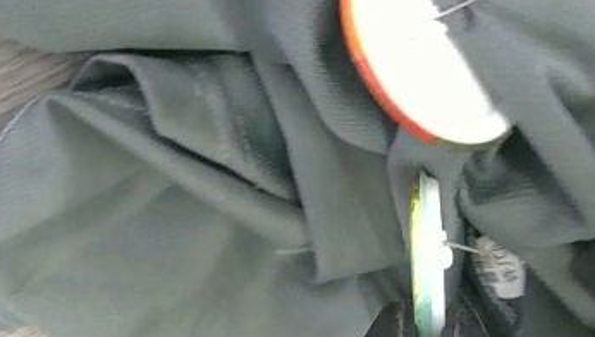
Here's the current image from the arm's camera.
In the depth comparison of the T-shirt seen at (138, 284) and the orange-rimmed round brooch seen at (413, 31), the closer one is the orange-rimmed round brooch.
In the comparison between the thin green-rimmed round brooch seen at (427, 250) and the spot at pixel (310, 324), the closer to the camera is the thin green-rimmed round brooch seen at (427, 250).
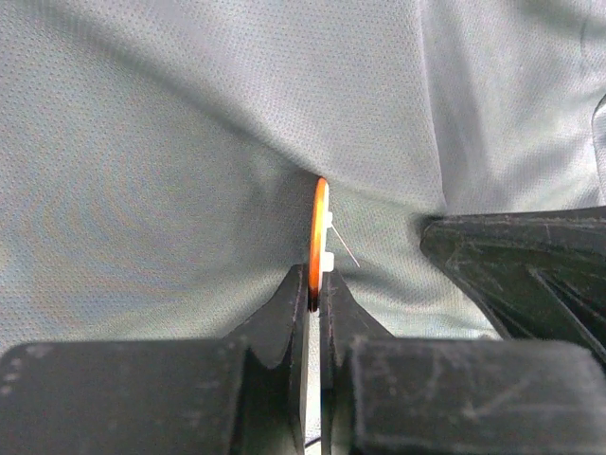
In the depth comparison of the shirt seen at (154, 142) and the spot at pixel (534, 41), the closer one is the shirt seen at (154, 142).
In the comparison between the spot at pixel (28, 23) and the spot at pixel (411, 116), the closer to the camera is the spot at pixel (28, 23).
